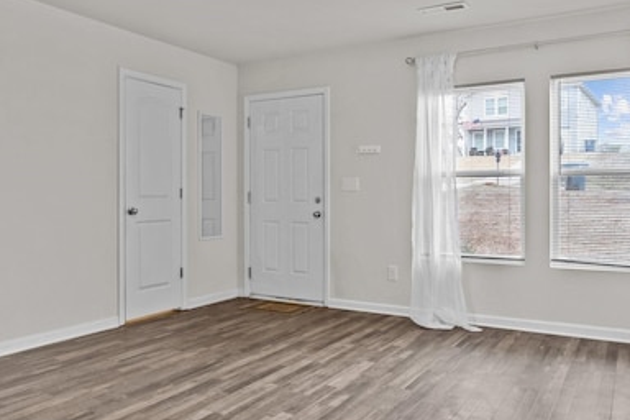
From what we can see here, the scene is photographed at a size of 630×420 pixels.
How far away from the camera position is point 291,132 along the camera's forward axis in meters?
5.95

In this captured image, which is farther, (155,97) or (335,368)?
(155,97)

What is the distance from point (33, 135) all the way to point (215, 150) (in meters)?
2.01

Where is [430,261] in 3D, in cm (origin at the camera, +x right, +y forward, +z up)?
(105, 488, -47)

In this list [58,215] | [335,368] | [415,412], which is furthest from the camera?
[58,215]

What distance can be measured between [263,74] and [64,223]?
8.72ft

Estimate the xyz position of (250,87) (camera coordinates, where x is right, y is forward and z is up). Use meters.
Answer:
(-0.72, 6.24, 1.38)

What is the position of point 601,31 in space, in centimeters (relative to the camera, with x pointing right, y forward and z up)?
(230, 423, 143)

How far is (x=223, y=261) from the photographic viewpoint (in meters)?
6.20

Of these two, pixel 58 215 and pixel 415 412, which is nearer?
pixel 415 412

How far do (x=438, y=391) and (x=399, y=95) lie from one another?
116 inches

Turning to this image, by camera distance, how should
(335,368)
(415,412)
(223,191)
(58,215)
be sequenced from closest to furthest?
(415,412), (335,368), (58,215), (223,191)

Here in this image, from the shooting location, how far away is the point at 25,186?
4.35 meters

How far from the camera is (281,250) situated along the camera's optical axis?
6054 millimetres

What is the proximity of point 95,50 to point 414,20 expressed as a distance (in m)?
2.73

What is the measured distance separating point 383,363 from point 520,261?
1.65 metres

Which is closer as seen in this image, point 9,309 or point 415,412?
point 415,412

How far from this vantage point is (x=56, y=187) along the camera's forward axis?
180 inches

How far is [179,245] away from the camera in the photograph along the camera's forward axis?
5642mm

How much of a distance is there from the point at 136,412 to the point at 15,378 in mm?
1153

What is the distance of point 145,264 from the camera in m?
5.28

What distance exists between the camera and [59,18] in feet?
14.9

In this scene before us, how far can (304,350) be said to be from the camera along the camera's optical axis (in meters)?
4.17
